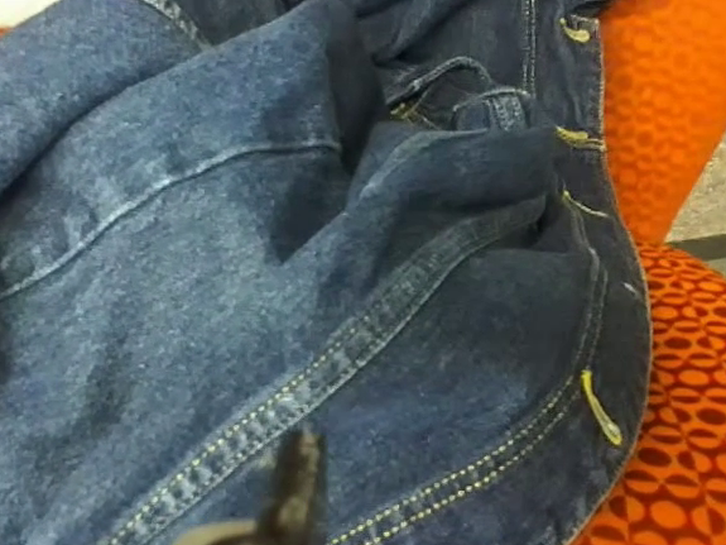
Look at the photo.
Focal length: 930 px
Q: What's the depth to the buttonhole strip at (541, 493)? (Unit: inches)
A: 11 in
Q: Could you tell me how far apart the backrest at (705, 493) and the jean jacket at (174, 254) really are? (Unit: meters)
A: 0.21 m
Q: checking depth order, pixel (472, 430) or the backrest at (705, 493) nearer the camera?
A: pixel (472, 430)
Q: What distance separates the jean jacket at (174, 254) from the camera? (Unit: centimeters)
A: 29 cm
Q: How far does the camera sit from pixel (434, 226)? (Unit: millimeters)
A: 312 mm
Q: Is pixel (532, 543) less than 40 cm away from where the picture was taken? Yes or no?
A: yes
